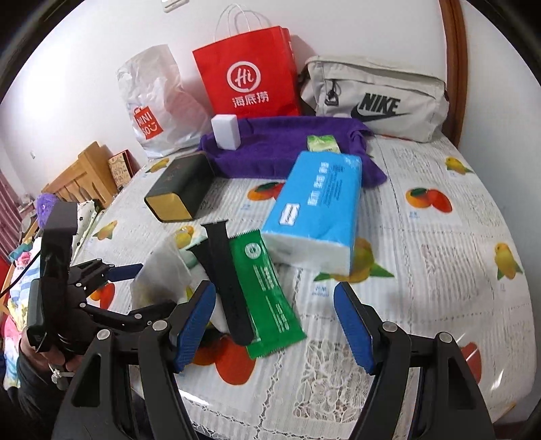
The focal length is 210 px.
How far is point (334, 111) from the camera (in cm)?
40.6
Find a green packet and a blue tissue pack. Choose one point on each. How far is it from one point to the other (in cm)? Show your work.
Green packet: at (277, 326), depth ≈ 17.9 cm
Blue tissue pack: at (308, 229), depth ≈ 18.8 cm
Difference across the image ≈ 9.4 cm
Depth difference = 18.8 − 17.9 = 0.9 cm
Distance = √(difference across the image² + depth difference²) = √(9.4² + 0.9²) = 9.4 cm
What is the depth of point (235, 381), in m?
0.155
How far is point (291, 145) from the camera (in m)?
0.410
